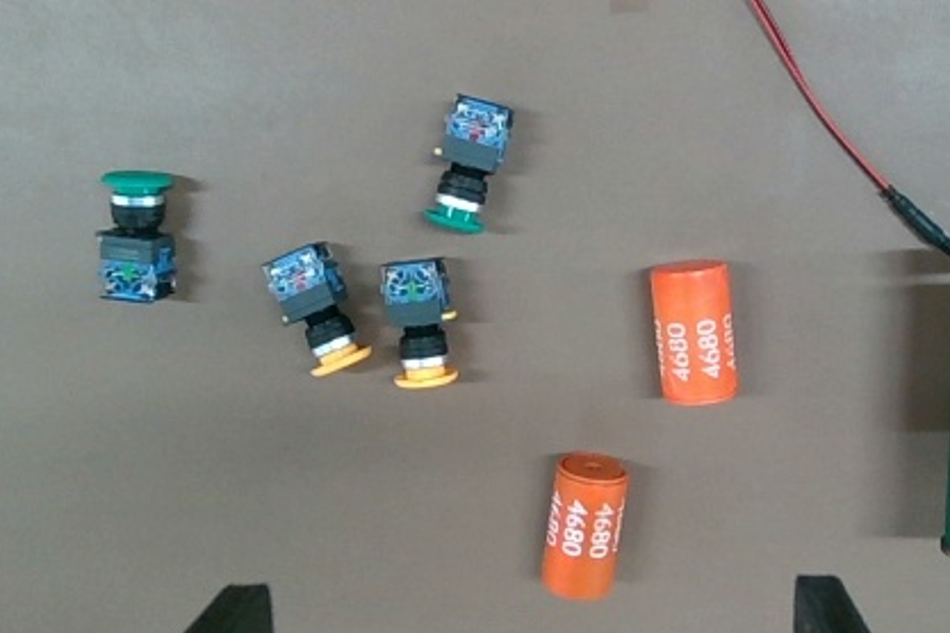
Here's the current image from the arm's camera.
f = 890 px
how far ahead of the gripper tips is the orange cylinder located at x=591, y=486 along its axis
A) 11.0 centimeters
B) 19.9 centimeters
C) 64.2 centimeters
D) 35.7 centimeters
D)
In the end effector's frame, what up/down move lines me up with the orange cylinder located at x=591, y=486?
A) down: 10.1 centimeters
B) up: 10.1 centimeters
A)
